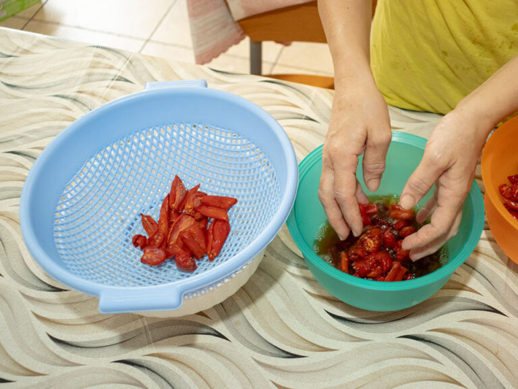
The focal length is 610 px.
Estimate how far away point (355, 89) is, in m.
0.688
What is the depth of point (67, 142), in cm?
67.7
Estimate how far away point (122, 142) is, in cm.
73.2
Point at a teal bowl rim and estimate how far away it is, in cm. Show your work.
Location: (382, 284)
Endpoints: (287, 225), (479, 238)
Size in the image = √((479 − 287)² + (238 − 225)²) = 192 px
Real size ≈ 19.9 cm
Depth = focal length × real size / size in the image = 610 × 19.9 / 192 = 63.2 cm
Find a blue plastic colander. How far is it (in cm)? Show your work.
Location: (137, 182)
Endpoints: (25, 242), (286, 138)
Size in the image = √((286 − 25)² + (242 − 138)²) = 281 px
Real size ≈ 32.4 cm
Depth = focal length × real size / size in the image = 610 × 32.4 / 281 = 70.3 cm
